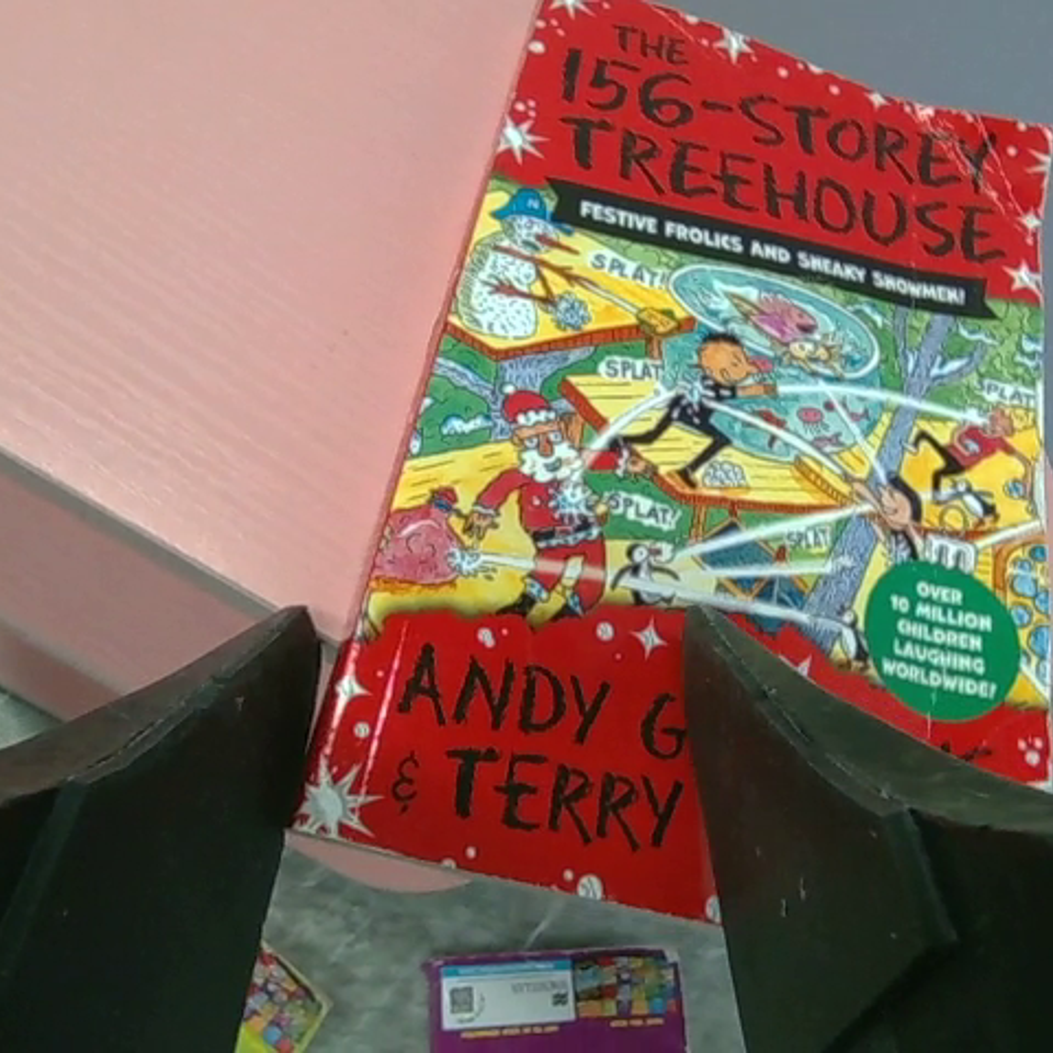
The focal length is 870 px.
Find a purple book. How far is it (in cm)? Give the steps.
Pixel: (613, 999)
Opposite edges: (431, 1000), (681, 1000)
Size in pixels = 681 - 431 = 250 px
Actual size: about 12.7 cm
Distance = focal length * actual size / size in pixels = 870 * 12.7 / 250 = 44.2 cm
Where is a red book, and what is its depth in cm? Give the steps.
Pixel: (736, 371)
Opposite edges: (421, 400), (1048, 592)
Size in pixels = sqrt((1048 - 421)^2 + (592 - 400)^2) = 656 px
Actual size: about 12.5 cm
Distance = focal length * actual size / size in pixels = 870 * 12.5 / 656 = 16.6 cm
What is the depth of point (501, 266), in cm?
16.6
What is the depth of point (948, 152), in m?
0.20
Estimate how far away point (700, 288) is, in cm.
17.2
